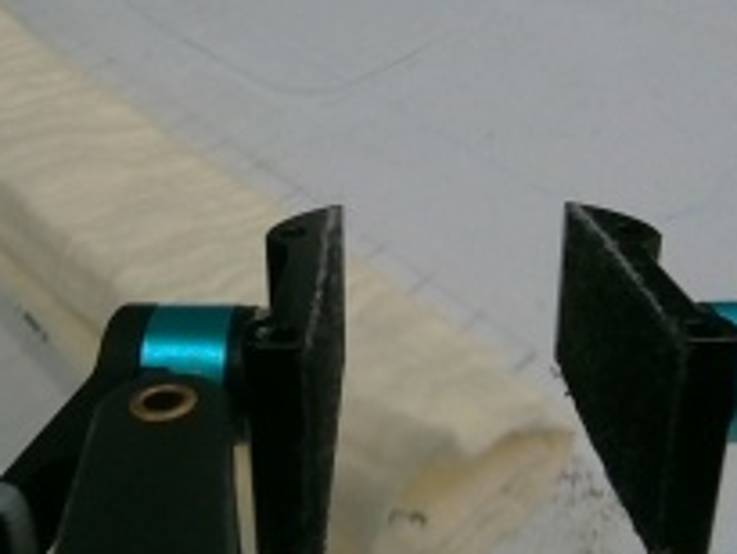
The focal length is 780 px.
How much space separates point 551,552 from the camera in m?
0.177

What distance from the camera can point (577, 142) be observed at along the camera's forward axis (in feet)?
0.939

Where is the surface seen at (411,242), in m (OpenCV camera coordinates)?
(0.014, -0.011, 0.246)

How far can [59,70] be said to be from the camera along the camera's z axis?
286 millimetres

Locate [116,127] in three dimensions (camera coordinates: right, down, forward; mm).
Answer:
(-85, -51, 263)

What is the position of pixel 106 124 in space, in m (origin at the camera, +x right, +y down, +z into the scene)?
(-0.089, -0.052, 0.263)

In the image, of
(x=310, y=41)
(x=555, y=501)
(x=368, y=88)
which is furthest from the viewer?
(x=310, y=41)

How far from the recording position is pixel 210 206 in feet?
0.782

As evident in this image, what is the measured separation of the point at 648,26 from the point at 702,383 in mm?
318

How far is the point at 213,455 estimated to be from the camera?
2.43 inches

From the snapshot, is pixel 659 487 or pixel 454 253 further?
pixel 454 253

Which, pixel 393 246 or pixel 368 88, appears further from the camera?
pixel 368 88

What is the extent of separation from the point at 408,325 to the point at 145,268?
0.238ft

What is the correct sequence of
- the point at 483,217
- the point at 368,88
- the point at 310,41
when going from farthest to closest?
the point at 310,41 → the point at 368,88 → the point at 483,217

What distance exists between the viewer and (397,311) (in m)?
0.212

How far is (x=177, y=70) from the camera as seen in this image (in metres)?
0.317

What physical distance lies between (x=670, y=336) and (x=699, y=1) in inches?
13.72

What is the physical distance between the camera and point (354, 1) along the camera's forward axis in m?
0.362

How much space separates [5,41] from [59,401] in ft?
0.539

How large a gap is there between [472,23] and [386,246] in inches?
6.05

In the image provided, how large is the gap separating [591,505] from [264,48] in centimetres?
23.1

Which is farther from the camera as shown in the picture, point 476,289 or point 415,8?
point 415,8

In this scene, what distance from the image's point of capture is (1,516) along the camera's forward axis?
6.2 cm
